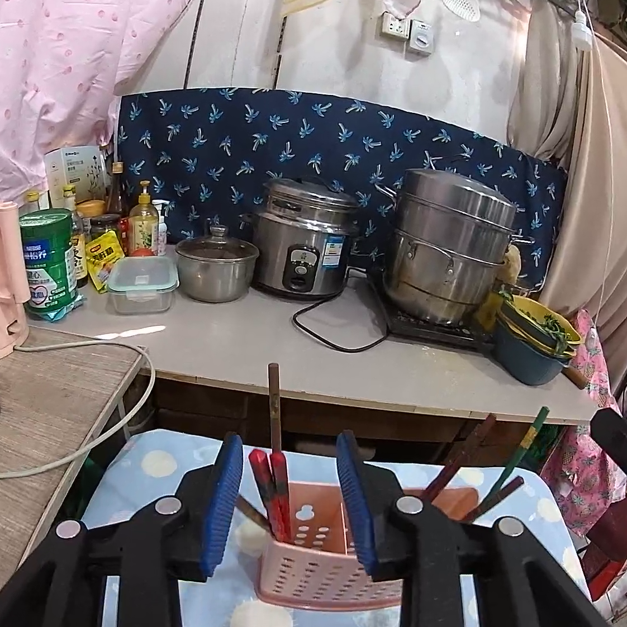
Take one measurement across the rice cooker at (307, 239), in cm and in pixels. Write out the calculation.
Real size ≈ 22.9 cm
Edge pixels: (252, 233), (351, 245)
Size in the image = √((351 − 252)² + (245 − 233)²) = 100 px
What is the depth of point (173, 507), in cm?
7.5
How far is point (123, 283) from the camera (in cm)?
61.1
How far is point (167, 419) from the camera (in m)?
0.724
